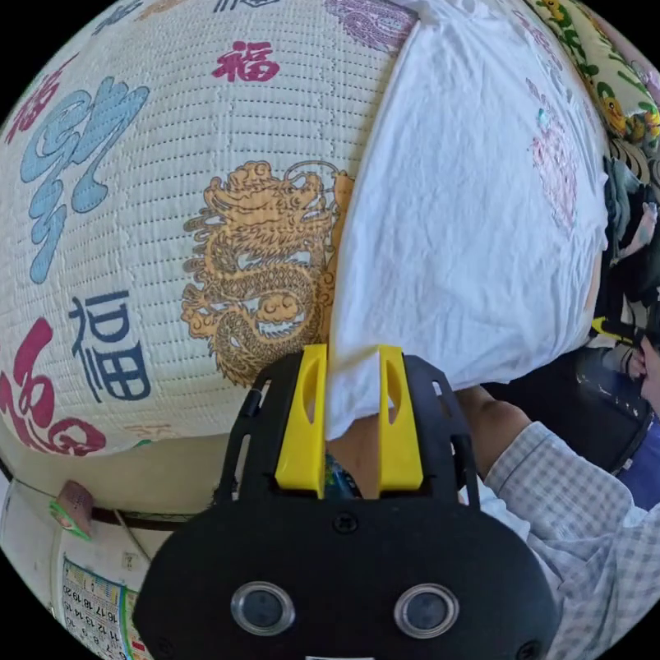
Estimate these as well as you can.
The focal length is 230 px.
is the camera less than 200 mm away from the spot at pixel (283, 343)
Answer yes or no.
yes
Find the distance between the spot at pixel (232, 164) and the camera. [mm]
119 mm
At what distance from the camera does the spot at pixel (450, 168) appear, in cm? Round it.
16 cm
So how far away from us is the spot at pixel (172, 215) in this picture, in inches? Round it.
5 in
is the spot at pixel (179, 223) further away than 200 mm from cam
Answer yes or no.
no
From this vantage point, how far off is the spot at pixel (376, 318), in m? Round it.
0.18 m
